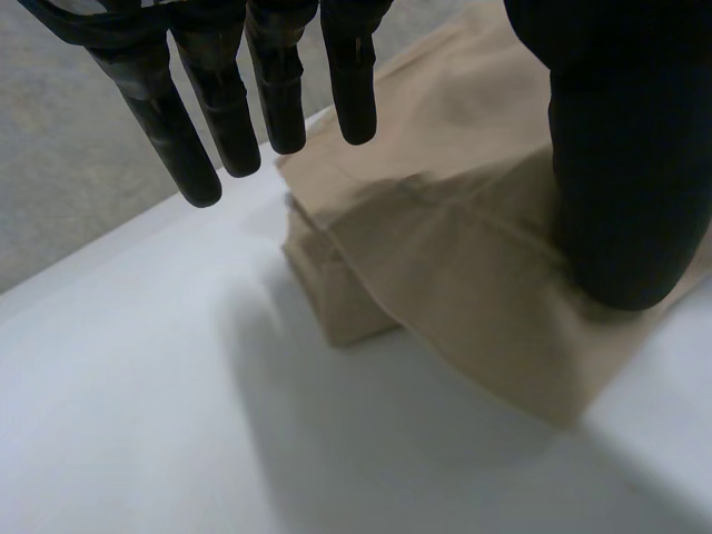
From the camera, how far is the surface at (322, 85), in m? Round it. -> 0.59m
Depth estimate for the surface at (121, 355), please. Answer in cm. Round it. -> 31cm
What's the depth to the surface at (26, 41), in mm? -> 456mm
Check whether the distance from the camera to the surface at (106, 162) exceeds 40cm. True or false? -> true
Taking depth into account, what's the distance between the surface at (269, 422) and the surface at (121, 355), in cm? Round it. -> 15cm
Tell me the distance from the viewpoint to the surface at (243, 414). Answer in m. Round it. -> 0.23m
